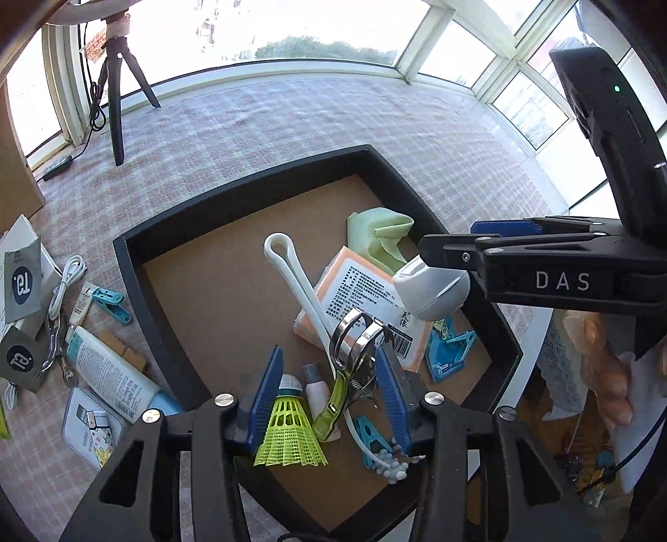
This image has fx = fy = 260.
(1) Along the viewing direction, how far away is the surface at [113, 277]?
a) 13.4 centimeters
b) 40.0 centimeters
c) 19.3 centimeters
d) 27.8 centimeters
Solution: c
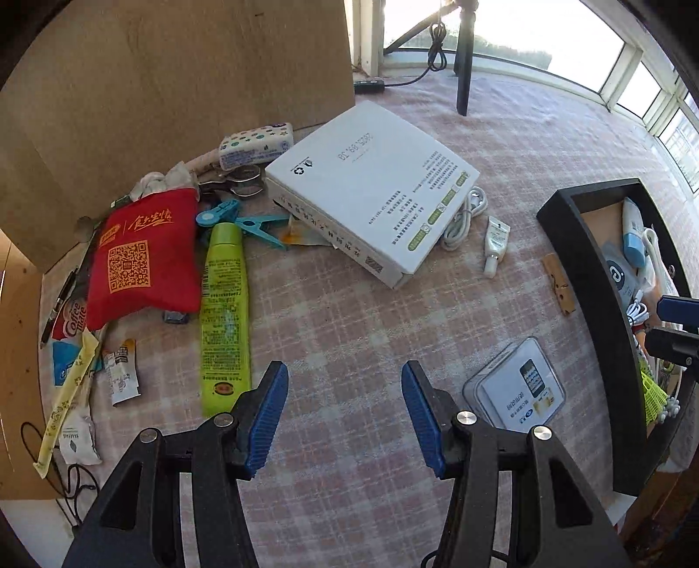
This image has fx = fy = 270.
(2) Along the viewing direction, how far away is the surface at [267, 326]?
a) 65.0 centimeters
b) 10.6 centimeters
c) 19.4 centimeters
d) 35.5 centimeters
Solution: c
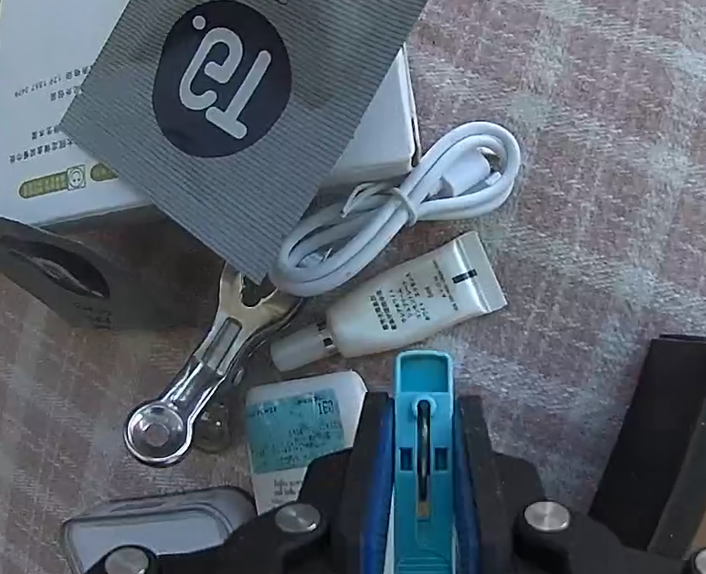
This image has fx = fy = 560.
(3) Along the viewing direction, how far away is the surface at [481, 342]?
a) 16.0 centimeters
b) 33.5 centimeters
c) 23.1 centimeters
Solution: a
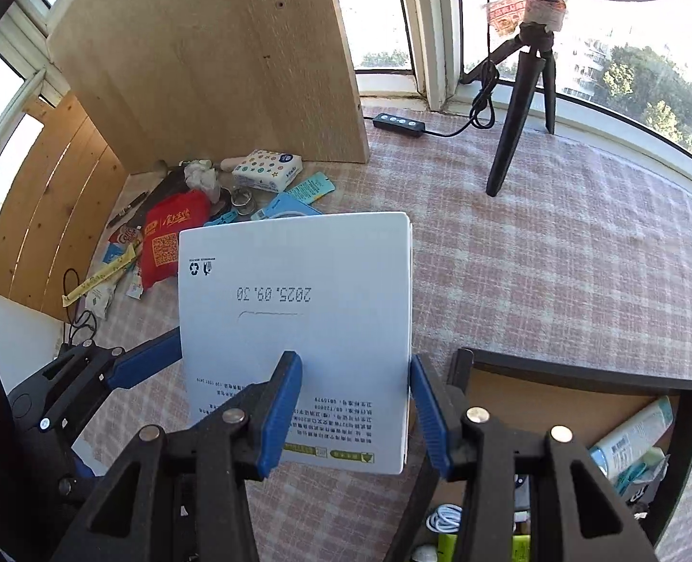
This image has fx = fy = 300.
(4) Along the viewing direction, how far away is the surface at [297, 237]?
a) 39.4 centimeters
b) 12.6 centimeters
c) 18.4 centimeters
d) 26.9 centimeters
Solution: b
